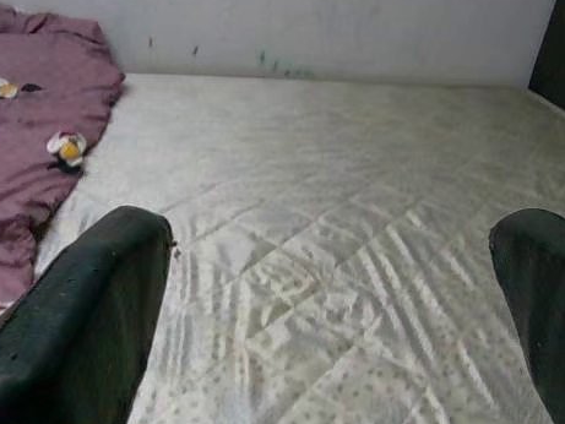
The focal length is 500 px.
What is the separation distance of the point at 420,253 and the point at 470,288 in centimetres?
9.3

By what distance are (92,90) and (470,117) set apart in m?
0.92

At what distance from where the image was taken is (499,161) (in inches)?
42.20

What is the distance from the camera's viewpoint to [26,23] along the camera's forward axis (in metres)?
1.20

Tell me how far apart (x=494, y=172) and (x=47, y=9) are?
44.60 inches

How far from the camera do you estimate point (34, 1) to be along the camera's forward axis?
48.53 inches

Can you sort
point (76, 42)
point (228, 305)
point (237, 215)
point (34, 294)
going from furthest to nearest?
point (76, 42) → point (237, 215) → point (228, 305) → point (34, 294)

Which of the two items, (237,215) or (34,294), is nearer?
(34,294)

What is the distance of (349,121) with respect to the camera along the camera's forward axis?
3.865 feet

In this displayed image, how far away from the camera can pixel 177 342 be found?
1.891ft

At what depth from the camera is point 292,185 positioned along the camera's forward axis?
35.36 inches

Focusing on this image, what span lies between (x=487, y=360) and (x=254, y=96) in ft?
2.88

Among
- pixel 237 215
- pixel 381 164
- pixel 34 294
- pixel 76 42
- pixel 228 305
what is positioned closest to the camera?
pixel 34 294

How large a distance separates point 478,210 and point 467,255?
154 millimetres

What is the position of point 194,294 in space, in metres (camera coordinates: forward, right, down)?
(0.644, -0.113, 0.105)

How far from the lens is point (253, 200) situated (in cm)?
84.7

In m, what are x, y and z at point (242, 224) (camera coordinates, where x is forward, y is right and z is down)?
(0.785, -0.063, 0.020)

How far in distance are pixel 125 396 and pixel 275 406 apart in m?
0.47

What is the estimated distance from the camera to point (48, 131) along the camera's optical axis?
91.5 centimetres

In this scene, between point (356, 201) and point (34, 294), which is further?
point (356, 201)

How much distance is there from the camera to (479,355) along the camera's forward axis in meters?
0.59

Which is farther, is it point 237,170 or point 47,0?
point 47,0

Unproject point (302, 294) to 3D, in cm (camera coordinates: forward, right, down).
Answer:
(66.0, 2.6, 10.8)
